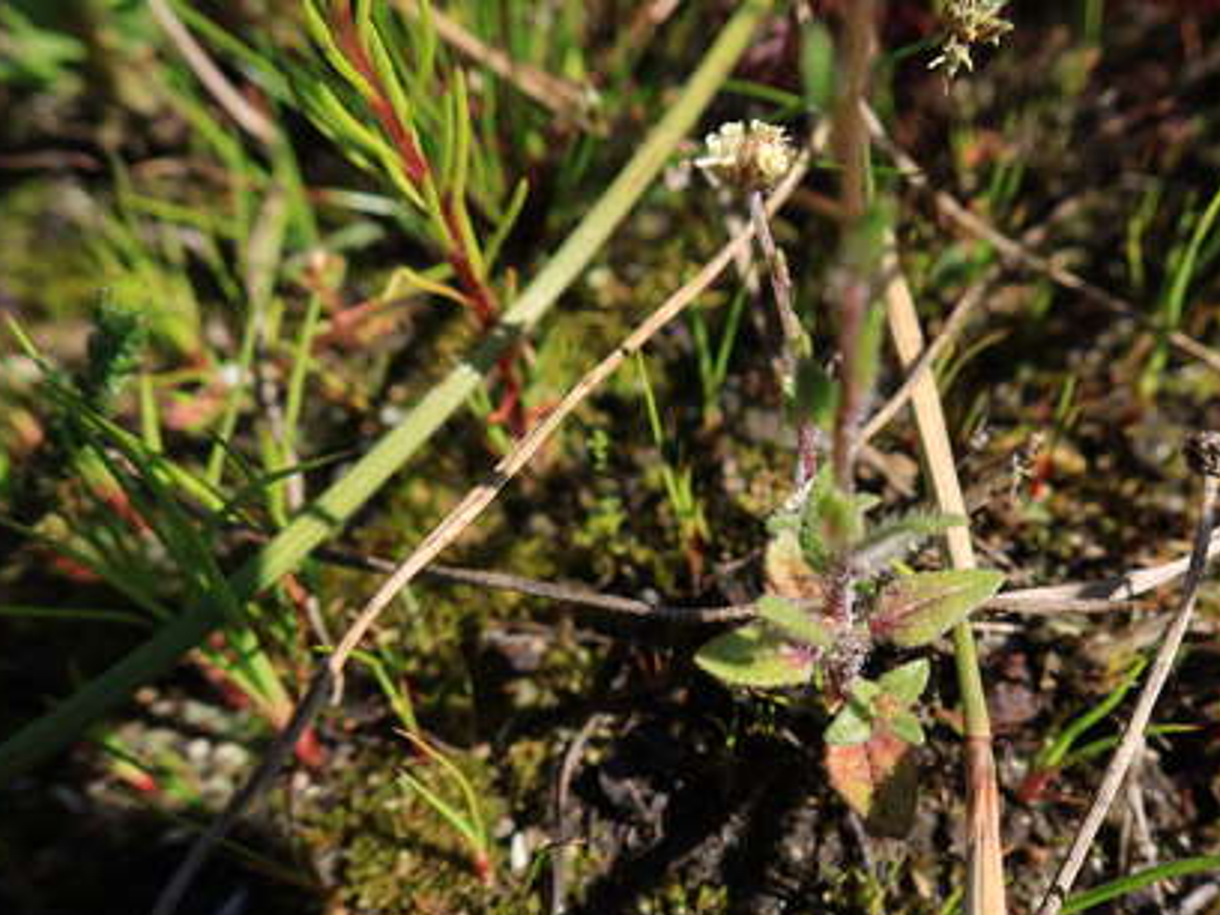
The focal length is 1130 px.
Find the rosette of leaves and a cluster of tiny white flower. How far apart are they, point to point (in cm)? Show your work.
Rosette of leaves: pixel (844, 632), depth ~ 10.5 cm
Cluster of tiny white flower: pixel (749, 153), depth ~ 9.8 cm
Difference in the image plane ~ 4.3 cm
Depth difference = 10.5 - 9.8 = 0.7 cm
Total distance = sqrt(difference in the image plane**2 + depth difference**2) = sqrt(4.3**2 + 0.7**2) = 4.4 cm
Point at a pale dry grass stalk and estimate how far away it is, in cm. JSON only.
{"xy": [1143, 710], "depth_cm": 10.6}
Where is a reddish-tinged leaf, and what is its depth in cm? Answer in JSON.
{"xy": [931, 602], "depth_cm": 10.4}
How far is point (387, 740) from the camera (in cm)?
13.4
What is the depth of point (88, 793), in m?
0.133
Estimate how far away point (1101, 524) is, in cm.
14.5
